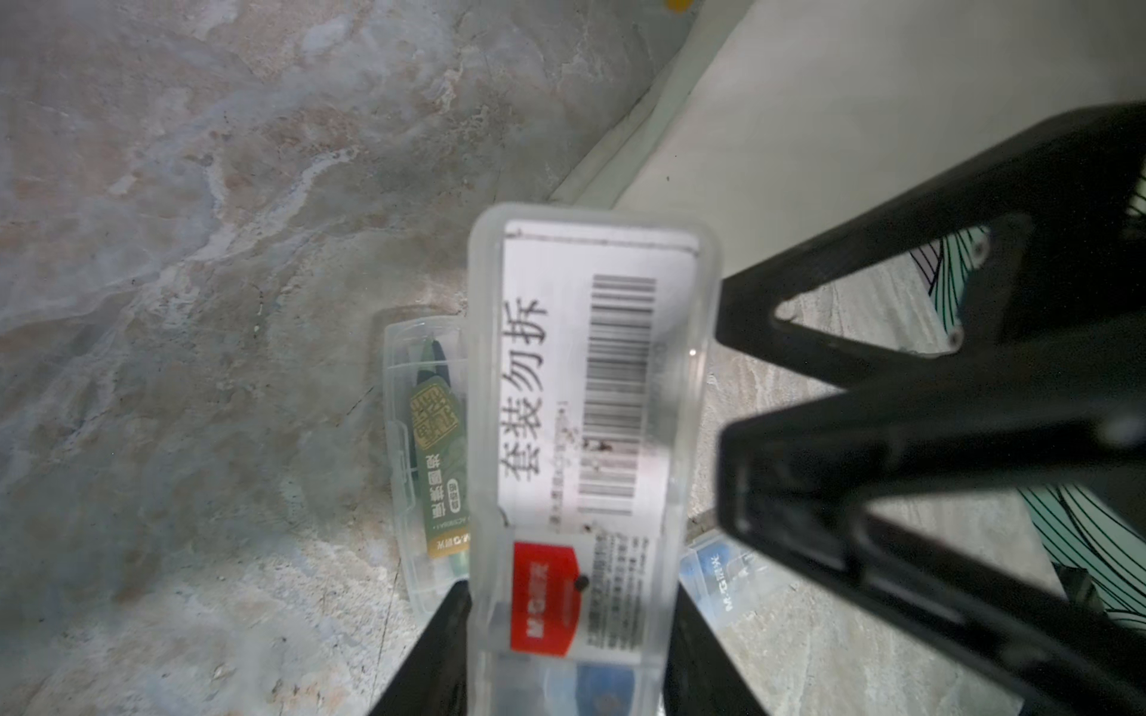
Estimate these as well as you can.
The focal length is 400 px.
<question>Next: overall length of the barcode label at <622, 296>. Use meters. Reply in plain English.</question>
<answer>The overall length of the barcode label at <622, 296> works out to 0.043m.</answer>
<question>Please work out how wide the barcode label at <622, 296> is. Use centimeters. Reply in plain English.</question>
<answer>The span of the barcode label at <622, 296> from edge to edge is 1.1cm.</answer>
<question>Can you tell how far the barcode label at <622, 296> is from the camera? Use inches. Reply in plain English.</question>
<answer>From the viewpoint of this photo, the barcode label at <622, 296> is 2.7in away.</answer>
